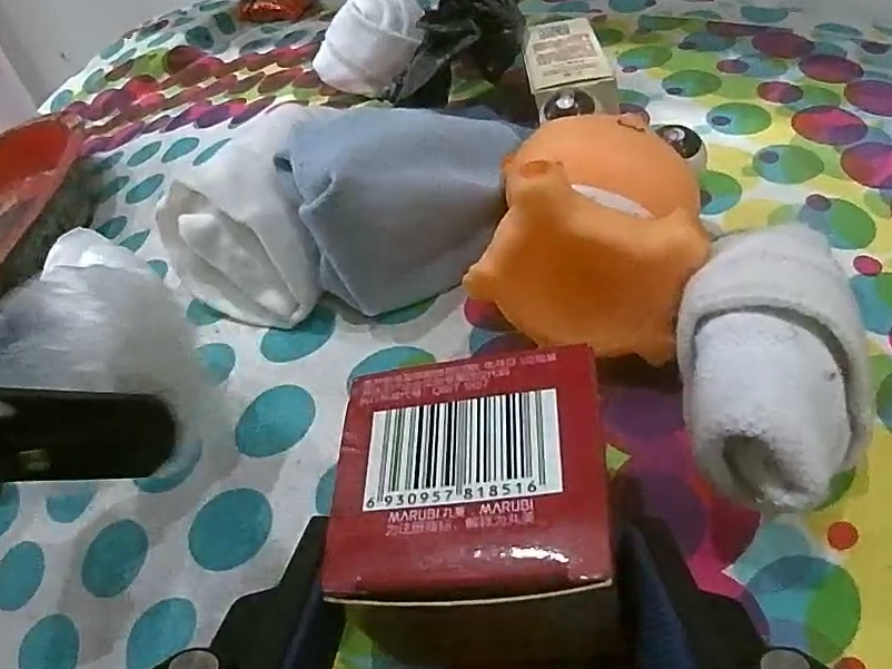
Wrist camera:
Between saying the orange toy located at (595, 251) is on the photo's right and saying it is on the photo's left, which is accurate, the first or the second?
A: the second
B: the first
B
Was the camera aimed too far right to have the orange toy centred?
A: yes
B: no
B
